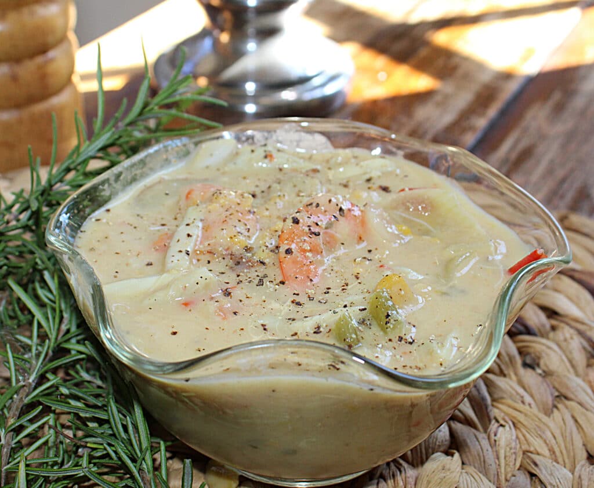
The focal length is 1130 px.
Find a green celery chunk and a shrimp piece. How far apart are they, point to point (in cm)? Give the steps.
Green celery chunk: pixel (386, 312), depth ≈ 31.1 cm
Shrimp piece: pixel (318, 237), depth ≈ 34.3 cm
Difference in the image plane ≈ 2.8 cm
Depth difference = 34.3 - 31.1 = 3.2 cm
Total distance = √(difference in the image plane² + depth difference²) = √(2.8² + 3.2²) = 4.3 cm
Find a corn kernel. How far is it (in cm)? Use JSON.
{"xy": [395, 288], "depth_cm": 31.9}
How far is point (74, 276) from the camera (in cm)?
31.6
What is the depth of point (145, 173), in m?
0.387
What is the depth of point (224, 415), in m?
0.294
